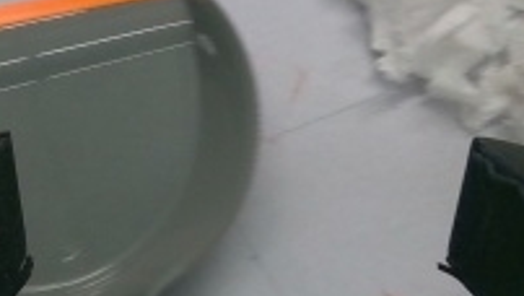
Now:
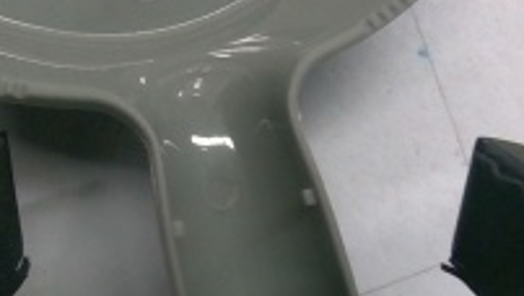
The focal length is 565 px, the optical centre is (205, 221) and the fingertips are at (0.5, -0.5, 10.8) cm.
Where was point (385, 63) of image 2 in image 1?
[229, 269]
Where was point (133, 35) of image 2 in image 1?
[54, 285]
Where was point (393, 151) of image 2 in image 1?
out of view
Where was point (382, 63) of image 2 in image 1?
[228, 269]
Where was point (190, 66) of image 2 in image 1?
out of view
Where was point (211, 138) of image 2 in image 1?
out of view
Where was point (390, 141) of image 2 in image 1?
out of view
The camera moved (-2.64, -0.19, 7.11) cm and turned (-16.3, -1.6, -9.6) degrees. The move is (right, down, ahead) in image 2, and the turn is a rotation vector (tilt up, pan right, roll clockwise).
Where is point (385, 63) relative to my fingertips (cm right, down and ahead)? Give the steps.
In image 1: (229, 269)
Lens distortion: small
Without the rotation = (229, 269) rotated by (16.3, 1.6, 9.6) degrees = (251, 112)
Disparity in x = 251 - 385 = -134 px
Pixels from centre = 251 - 205 = 46 px
Depth = (focal length * move right - pixels from centre * move ahead) / disparity = (565 * (-2.64) - 46 * 7.11) / (-134) = (-1491.6 - 327.06) / (-134) = -1818.66 / (-134) = 13.6 cm
Right of the camera = (x - centre x) * depth / focal length = (385 - 205) * 13.6 / 565 = 4.3 cm
Down from the camera = (y - centre y) * depth / focal length = (63 - 221) * 13.6 / 565 = -3.8 cm
From the fingertips = (right, down, depth) - fingertips = (4.3, -3.8, 13.6) - (0.5, -0.5, 10.8) = (3.8, -3.3, 2.8) cm
Between the fingers? no
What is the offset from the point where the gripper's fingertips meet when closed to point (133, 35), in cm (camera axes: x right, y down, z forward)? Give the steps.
In image 1: (54, 285)
Lens distortion: small
Without the rotation = (54, 285) rotated by (16.3, 1.6, 9.6) degrees = (74, 99)
Disparity in y = 99 - 35 = 64 px
Pixels from centre = 99 - 221 = -122 px
Depth = (focal length * move down - pixels from centre * move ahead) / disparity = (565 * (-0.19) - (-122) * 7.11) / 64 = (-107.35 - (-867.42)) / 64 = 760.07 / 64 = 11.9 cm
Right of the camera = (x - centre x) * depth / focal length = (133 - 205) * 11.9 / 565 = -1.5 cm
Down from the camera = (y - centre y) * depth / focal length = (35 - 221) * 11.9 / 565 = -3.9 cm
From the fingertips = (right, down, depth) - fingertips = (-1.5, -3.9, 11.9) - (0.5, -0.5, 10.8) = (-2.0, -3.4, 1.1) cm
Between the fingers? no
